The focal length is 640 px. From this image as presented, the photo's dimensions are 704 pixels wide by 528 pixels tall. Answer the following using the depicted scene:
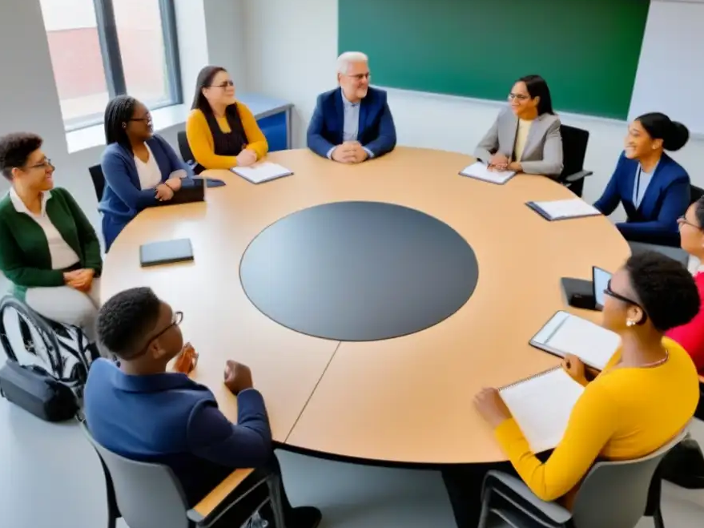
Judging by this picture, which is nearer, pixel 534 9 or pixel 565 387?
pixel 565 387

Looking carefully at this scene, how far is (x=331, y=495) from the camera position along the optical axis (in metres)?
2.61

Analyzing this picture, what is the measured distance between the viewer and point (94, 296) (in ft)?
9.77

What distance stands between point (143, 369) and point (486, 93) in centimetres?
405

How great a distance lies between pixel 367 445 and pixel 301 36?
4599 mm

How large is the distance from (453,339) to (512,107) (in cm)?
207

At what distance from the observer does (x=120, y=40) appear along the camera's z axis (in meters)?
5.26

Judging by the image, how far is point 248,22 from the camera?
230 inches

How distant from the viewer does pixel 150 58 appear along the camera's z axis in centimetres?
567

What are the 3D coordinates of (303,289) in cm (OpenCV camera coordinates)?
(-19, 10, 254)

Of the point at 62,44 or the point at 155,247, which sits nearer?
the point at 155,247

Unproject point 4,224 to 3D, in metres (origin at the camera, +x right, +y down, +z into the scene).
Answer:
(-1.51, -0.17, 2.78)

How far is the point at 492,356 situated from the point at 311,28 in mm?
4208

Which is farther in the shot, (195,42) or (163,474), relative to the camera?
(195,42)

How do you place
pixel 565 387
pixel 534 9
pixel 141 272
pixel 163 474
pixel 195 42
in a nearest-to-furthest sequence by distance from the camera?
pixel 163 474 < pixel 565 387 < pixel 141 272 < pixel 534 9 < pixel 195 42

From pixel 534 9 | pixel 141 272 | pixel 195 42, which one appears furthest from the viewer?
pixel 195 42

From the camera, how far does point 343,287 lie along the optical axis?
8.37 feet

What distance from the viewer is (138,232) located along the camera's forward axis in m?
3.00

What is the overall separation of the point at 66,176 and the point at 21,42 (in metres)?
0.95

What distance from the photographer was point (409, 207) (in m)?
3.32

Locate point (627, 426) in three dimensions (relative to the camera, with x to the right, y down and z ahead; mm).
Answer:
(704, 415, 1618)

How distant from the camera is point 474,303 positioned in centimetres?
247

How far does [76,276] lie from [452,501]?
6.36 ft
